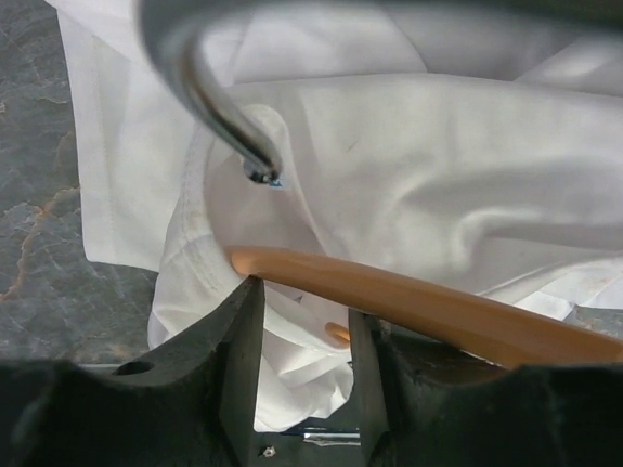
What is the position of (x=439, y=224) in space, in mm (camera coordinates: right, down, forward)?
(65, -5, 216)

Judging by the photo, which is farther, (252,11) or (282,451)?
(282,451)

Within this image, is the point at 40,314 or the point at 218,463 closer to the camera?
the point at 218,463

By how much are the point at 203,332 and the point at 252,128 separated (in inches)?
5.02

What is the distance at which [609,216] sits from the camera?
21.8 cm

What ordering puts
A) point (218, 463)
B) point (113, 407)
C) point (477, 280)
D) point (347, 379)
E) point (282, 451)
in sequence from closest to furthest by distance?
point (113, 407) < point (218, 463) < point (477, 280) < point (347, 379) < point (282, 451)

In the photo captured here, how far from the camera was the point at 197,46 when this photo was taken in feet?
0.712

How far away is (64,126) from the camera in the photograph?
9.77 inches

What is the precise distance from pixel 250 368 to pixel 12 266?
270 mm

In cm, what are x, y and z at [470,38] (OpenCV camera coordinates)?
(8.1, -9.9, 21.1)

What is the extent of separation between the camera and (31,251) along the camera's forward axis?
11.22 inches

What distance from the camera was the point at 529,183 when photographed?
216 mm

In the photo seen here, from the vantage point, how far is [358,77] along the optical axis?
0.204 metres

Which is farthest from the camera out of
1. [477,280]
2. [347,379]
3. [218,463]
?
[347,379]

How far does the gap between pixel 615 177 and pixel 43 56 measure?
1.032 ft

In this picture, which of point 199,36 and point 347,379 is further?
point 347,379

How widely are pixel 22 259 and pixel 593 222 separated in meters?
0.353

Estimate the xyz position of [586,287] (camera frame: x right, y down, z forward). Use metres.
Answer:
(0.138, 0.027, 0.212)

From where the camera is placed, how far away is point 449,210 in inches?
8.50

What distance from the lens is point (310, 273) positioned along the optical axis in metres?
0.118

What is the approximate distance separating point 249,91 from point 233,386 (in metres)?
0.157

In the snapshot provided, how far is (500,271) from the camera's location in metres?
0.210

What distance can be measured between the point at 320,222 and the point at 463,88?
0.314ft
